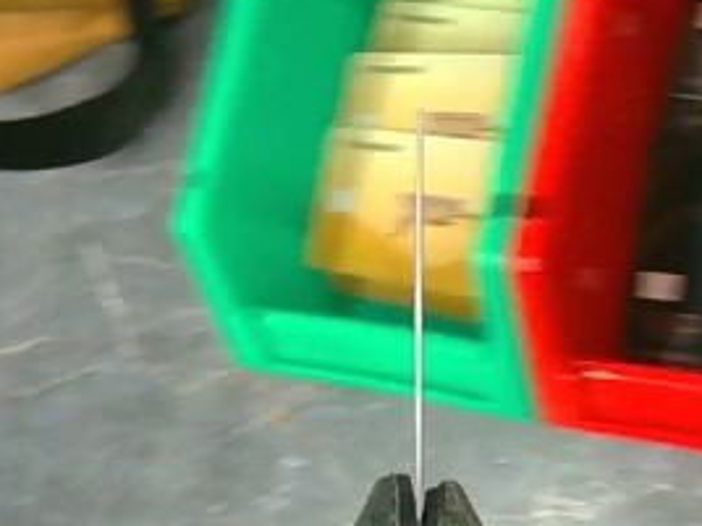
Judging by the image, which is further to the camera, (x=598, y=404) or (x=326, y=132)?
(x=326, y=132)

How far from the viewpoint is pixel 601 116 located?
29.9cm

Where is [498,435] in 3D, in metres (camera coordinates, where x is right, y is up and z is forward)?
(0.052, -0.061, 0.354)

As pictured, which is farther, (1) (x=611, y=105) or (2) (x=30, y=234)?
(2) (x=30, y=234)

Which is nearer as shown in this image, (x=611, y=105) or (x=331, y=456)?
(x=611, y=105)

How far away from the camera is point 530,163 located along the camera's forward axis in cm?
28.4

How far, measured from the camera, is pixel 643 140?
0.33 m

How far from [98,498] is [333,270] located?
0.15m

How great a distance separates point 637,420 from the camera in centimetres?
29.3

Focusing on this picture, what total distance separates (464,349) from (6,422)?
0.846ft

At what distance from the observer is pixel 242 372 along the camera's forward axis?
1.370 feet

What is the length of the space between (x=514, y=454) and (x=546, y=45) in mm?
139

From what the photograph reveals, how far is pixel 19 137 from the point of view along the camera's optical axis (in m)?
0.46

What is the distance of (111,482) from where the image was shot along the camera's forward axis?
441 millimetres

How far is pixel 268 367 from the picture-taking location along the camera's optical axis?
14.59 inches

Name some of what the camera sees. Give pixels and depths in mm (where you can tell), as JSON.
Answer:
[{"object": "green bin", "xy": [234, 147], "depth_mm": 354}, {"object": "red bin", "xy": [611, 119], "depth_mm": 304}, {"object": "thin card", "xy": [417, 273]}]

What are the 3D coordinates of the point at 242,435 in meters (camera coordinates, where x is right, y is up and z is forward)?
(-0.043, -0.069, 0.410)

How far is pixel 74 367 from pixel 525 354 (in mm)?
244
